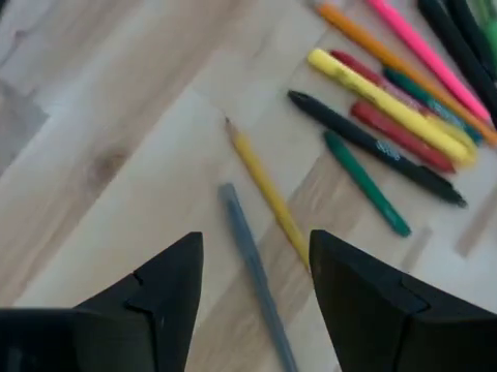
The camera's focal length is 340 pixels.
forward distance from the fingertips along the gripper's axis to the grey pencil located at (256, 277): 0.071 m
the grey pencil located at (256, 277) vertical misalignment, end effector frame: 0.060 m down
